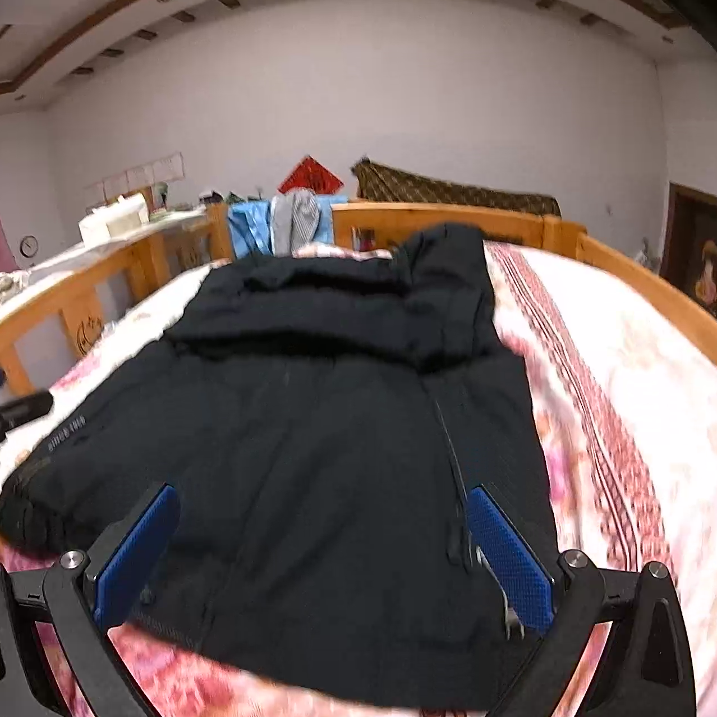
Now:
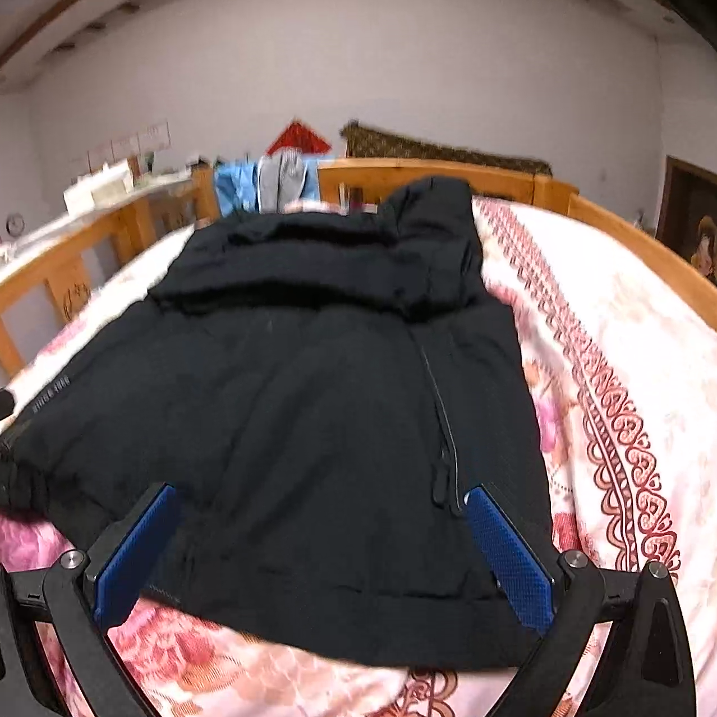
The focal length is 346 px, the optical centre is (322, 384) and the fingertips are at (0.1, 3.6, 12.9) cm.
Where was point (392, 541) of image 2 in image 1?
[407, 593]
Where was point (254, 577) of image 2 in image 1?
[274, 627]
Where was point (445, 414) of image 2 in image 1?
[458, 467]
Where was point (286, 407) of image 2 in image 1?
[304, 461]
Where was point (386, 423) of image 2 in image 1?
[402, 479]
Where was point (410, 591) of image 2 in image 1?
[424, 637]
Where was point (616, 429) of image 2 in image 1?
[623, 478]
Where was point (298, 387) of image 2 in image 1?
[315, 441]
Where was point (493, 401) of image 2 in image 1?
[505, 454]
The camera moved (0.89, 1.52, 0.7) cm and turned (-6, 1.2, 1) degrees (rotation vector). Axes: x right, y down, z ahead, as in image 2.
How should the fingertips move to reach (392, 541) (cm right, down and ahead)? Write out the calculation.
In image 1: (407, 593)
Lens distortion: too large to triangulate
Depth ≈ 19.7 cm
Right of the camera ≈ 4.3 cm
Down from the camera ≈ 9.8 cm
Offset = (right, down, depth) − fingertips = (4.3, 9.8, 19.7) − (0.1, 3.6, 12.9) = (4.2, 6.2, 6.8) cm
Would closing now pinch that exact spot? no
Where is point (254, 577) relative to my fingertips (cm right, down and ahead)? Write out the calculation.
In image 1: (274, 627)
Lens distortion: large, but it has little effect on this depth
With the camera's turn undone = (274, 627) rotated by (6, -1.2, -1) degrees = (274, 578)
Disparity in x = 274 − 254 = 20 px
Pixels from centre = 274 − 322 = -48 px
Depth = (focal length × move right − pixels from centre × move ahead) ÷ disparity = (346 × 0.89 − (-48) × 0.7) ÷ 20 = (307.94 − (-33.6)) ÷ 20 = 341.54 ÷ 20 = 17.1 cm
Right of the camera ≈ -3.8 cm
Down from the camera ≈ 10.9 cm
Offset = (right, down, depth) − fingertips = (-3.8, 10.9, 17.1) − (0.1, 3.6, 12.9) = (-3.9, 7.3, 4.2) cm
Would closing now pinch that exact spot? no
